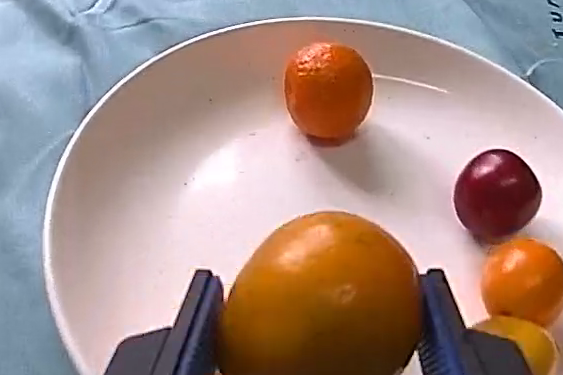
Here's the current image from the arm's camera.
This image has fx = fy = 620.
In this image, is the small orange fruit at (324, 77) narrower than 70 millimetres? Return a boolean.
True
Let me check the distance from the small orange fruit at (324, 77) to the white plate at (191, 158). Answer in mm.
Around 72 millimetres
